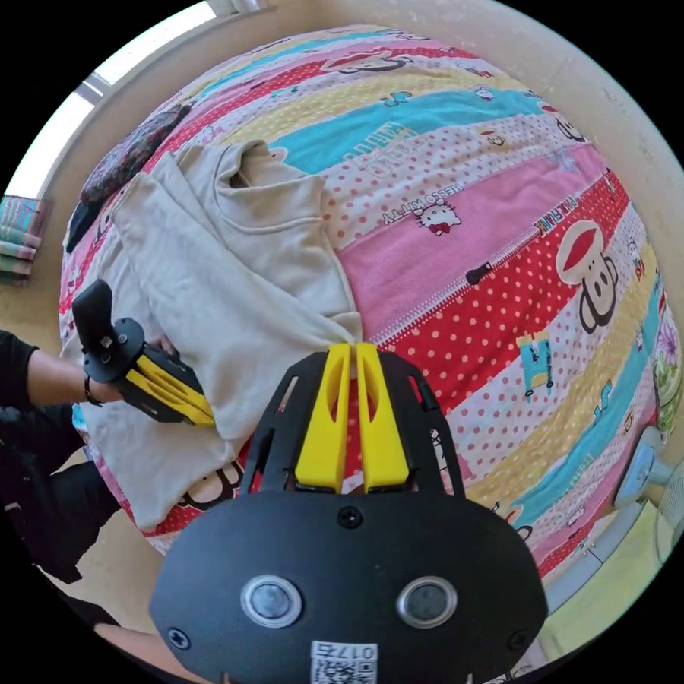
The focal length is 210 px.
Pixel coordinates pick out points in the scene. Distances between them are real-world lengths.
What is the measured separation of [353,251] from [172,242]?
20.4 cm

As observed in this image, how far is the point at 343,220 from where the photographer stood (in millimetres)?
186

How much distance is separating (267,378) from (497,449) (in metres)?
0.234

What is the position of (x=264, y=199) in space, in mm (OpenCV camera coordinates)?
(-71, -130, 164)

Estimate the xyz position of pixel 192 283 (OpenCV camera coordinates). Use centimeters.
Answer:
(-15.0, -6.1, 18.1)

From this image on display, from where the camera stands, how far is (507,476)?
0.535 feet

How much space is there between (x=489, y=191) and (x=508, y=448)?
0.291m

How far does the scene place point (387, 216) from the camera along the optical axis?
0.185m

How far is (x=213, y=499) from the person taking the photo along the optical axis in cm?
19.3

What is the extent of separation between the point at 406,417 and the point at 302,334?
0.114 m

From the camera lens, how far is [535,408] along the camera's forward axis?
16.2cm

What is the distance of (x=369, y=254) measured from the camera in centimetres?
18.4

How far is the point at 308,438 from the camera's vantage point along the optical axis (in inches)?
2.71

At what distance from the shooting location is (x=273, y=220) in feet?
0.565

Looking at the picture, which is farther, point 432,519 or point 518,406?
point 518,406

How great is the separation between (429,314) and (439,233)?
8.5cm

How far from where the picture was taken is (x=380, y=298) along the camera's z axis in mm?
181

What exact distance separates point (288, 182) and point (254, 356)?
15.9 cm

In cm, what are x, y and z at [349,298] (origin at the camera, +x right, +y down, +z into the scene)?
(0.6, -3.6, 17.4)

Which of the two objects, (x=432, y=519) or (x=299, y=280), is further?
(x=299, y=280)
